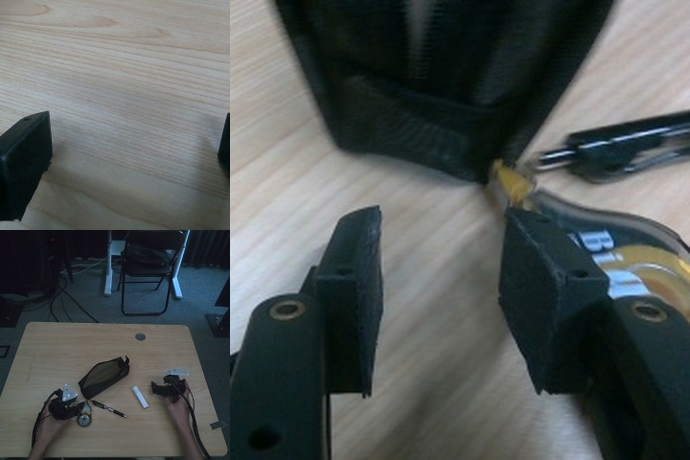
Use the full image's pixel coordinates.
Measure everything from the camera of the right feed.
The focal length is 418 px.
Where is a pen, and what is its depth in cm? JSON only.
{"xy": [660, 138], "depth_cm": 11.9}
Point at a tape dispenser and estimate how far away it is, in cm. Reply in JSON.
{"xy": [670, 288], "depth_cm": 8.4}
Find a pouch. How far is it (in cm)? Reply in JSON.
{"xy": [437, 85], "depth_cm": 9.4}
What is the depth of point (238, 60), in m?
0.147
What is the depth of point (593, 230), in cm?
9.2
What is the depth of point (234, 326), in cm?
10.6
